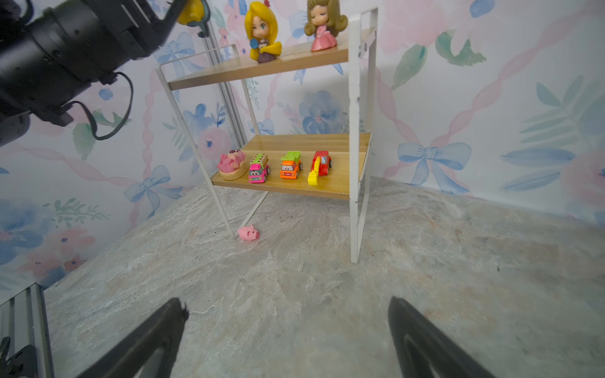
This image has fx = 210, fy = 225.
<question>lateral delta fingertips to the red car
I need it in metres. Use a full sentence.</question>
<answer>For the fingers to line up with the red car, the hand should shift 0.061 m right.</answer>
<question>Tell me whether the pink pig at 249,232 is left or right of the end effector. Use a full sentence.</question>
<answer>Relative to the gripper, the pink pig at 249,232 is on the left.</answer>
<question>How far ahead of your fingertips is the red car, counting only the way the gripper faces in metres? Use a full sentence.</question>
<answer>Ignoring sideways offset, the red car is ahead of the fingertips along the approach axis by 0.283 m.</answer>
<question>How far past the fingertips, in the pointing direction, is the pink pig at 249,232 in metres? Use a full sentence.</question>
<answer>Ignoring sideways offset, the pink pig at 249,232 is ahead of the fingertips along the approach axis by 0.335 m.</answer>
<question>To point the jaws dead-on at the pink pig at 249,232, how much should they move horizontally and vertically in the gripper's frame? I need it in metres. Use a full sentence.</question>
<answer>To line the gripper up with the pink pig at 249,232 in its own frame, it should move 0.082 m left and 0.219 m down.</answer>
